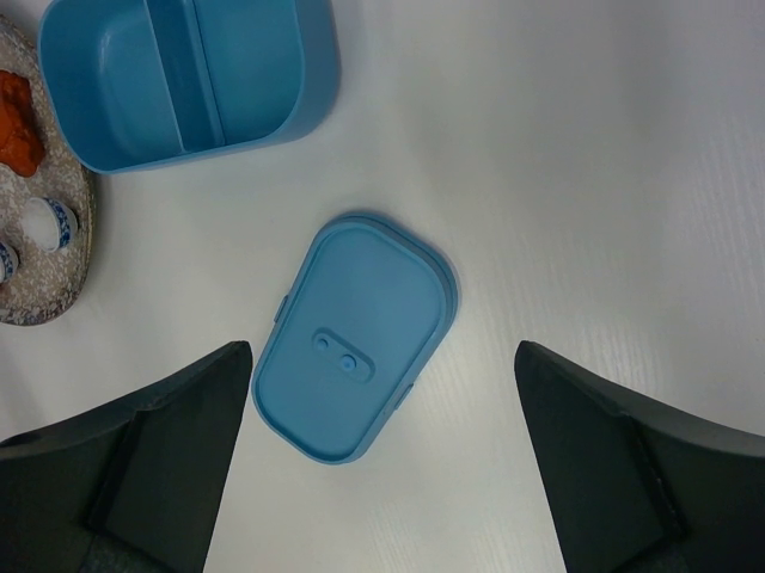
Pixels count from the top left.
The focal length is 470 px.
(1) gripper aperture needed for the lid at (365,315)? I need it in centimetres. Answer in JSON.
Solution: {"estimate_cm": 10.0}
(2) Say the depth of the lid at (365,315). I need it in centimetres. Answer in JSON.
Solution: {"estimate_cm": 29.6}
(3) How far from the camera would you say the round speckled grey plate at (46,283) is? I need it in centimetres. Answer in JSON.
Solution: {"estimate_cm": 40.7}
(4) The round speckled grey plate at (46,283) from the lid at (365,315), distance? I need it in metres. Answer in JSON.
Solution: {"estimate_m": 0.308}
